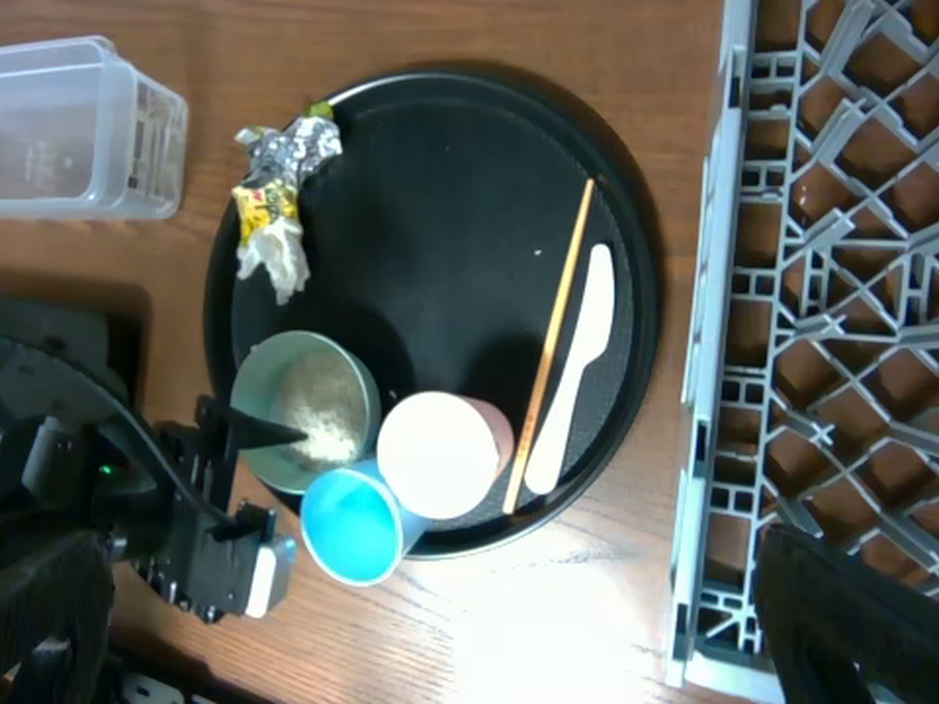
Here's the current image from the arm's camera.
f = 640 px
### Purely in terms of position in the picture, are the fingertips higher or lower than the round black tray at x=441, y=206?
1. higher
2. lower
2

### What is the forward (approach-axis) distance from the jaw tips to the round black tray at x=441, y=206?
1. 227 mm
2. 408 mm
2

